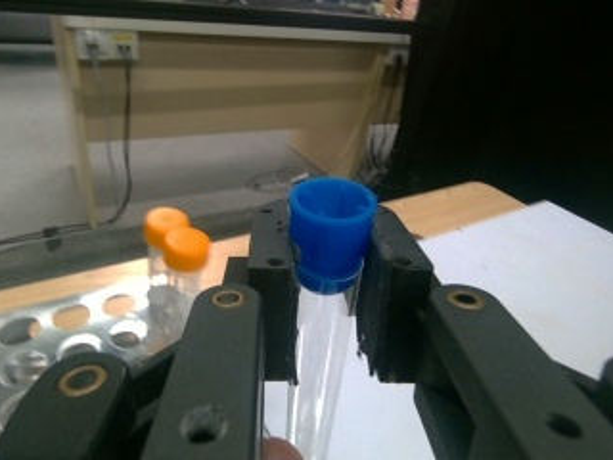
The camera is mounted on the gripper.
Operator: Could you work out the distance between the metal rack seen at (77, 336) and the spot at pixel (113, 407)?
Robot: approx. 169 millimeters
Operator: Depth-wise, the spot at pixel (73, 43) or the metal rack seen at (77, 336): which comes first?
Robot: the metal rack seen at (77, 336)
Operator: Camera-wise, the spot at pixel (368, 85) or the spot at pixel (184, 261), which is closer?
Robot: the spot at pixel (184, 261)
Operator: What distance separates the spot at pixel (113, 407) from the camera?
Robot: approx. 52 millimeters
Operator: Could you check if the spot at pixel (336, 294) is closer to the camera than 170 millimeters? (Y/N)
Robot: Y
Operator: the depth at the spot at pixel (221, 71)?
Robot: approx. 1429 millimeters
